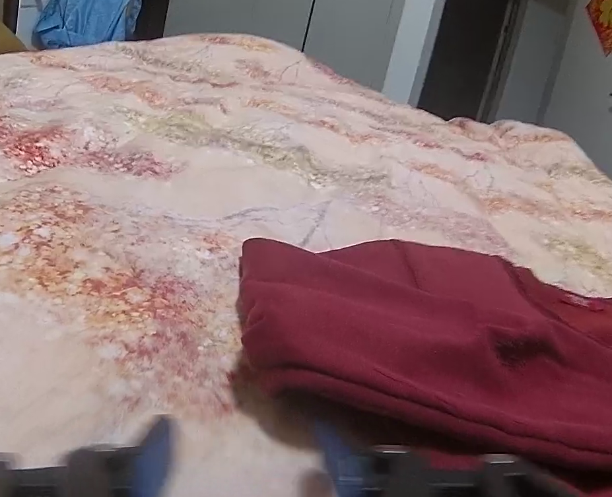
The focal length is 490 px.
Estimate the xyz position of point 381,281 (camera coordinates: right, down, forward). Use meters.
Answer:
(0.043, 0.018, 0.276)

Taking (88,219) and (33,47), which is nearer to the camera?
(88,219)

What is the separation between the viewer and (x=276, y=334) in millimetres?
185

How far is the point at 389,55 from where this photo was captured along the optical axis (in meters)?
2.635

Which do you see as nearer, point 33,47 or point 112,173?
point 112,173

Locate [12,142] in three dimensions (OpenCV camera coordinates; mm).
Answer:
(-254, -102, 375)

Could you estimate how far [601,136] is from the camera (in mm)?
2100

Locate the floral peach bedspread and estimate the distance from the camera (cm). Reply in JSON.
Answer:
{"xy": [10, 224], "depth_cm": 23.8}

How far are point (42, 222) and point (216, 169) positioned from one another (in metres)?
0.190

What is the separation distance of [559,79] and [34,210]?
3.001 metres

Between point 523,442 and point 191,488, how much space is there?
13.8cm

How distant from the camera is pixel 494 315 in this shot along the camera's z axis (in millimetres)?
264

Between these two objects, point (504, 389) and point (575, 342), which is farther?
point (575, 342)

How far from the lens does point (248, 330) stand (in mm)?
194

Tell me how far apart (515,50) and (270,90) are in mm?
3485

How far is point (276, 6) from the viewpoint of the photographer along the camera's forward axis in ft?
8.343

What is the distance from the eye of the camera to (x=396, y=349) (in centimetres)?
20.6

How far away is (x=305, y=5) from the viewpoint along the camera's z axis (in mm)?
2539
